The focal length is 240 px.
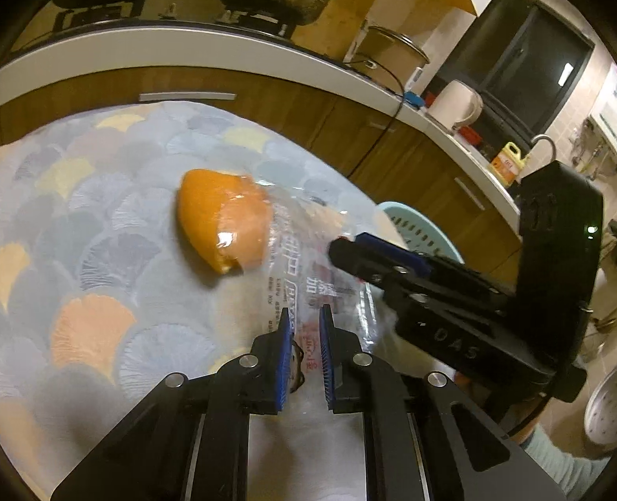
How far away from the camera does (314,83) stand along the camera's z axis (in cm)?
34.4

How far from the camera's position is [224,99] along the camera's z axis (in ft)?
0.956

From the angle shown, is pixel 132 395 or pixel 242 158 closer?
pixel 132 395

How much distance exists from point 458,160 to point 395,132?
0.231 meters

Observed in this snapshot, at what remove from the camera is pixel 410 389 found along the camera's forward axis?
64 millimetres

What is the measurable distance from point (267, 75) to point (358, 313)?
345 mm

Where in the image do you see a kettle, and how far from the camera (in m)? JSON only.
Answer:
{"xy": [458, 104], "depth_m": 0.689}

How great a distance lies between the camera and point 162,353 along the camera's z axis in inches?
3.89

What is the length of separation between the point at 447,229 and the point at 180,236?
0.816 meters

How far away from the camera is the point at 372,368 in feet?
0.232

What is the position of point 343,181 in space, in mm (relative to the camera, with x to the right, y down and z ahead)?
(41, -82, 278)

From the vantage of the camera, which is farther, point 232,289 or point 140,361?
point 232,289

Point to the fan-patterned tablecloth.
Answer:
(92, 229)

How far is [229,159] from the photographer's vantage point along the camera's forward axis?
207 millimetres

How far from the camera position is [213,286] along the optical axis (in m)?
0.135

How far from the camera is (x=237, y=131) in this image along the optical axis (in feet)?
0.789

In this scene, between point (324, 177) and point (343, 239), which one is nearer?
point (343, 239)

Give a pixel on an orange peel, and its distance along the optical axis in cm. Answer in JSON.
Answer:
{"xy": [215, 218], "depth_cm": 12.6}

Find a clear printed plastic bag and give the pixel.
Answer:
[308, 269]

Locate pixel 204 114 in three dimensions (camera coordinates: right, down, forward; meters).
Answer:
(-0.122, -0.160, 0.231)

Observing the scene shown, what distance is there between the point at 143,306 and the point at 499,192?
84.0 centimetres

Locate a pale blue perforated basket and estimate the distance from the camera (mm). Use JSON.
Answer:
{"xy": [410, 218], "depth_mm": 485}
